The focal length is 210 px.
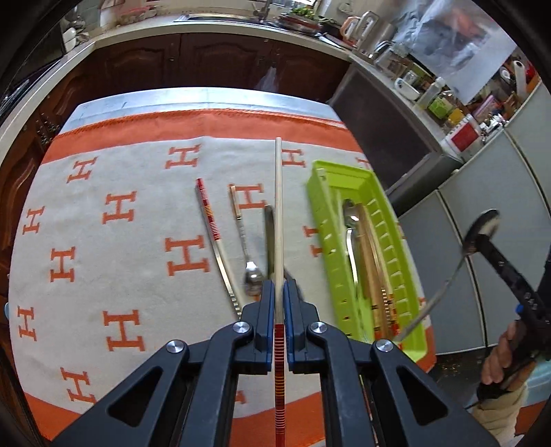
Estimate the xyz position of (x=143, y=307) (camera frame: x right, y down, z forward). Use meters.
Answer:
(-0.136, 0.077, 0.180)

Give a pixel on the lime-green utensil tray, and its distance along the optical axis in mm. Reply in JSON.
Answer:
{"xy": [390, 237], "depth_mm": 285}

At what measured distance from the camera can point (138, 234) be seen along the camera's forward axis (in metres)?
0.210

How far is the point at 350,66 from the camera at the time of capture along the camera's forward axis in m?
0.699

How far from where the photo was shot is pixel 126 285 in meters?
0.182

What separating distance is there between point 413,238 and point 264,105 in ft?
2.069

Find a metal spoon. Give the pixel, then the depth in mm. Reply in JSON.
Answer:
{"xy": [350, 234], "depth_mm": 283}

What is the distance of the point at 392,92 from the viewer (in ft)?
1.785

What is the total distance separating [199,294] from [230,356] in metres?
0.159

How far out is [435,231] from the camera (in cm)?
54.1

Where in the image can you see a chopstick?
(278, 206)

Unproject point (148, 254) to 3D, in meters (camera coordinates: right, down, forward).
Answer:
(-0.140, 0.023, 0.205)

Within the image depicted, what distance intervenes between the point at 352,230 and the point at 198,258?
0.207 m

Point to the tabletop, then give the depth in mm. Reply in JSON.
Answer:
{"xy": [207, 96], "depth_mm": 364}

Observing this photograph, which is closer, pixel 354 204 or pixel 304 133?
pixel 354 204

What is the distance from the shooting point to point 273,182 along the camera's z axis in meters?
0.300

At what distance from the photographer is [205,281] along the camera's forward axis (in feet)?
0.701

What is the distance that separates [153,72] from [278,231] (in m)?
0.874

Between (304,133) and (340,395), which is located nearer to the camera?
(340,395)

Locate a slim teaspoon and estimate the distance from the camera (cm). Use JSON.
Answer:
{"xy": [246, 251], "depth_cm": 24.1}

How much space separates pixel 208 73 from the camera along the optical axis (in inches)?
25.23

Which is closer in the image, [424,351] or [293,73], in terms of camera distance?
[424,351]

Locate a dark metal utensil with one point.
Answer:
(269,234)
